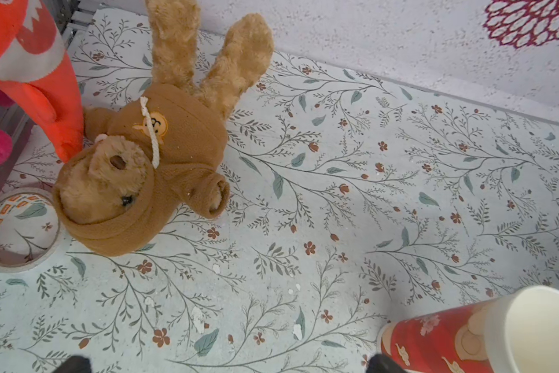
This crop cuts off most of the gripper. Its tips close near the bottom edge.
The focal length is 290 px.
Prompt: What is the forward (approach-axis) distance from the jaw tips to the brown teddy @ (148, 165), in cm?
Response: In the pointing direction, the distance still to close between the jaws and the brown teddy @ (148, 165) is 21.0 cm.

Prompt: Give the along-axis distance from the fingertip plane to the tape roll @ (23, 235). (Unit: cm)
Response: Depth-wise, along the approach, the tape roll @ (23, 235) lies in front of the fingers by 22.3 cm.

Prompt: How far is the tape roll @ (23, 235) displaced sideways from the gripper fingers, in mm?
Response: The lateral move that lines the hand up with the tape roll @ (23, 235) is 242 mm left.

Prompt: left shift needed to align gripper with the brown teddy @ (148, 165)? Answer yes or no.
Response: Yes

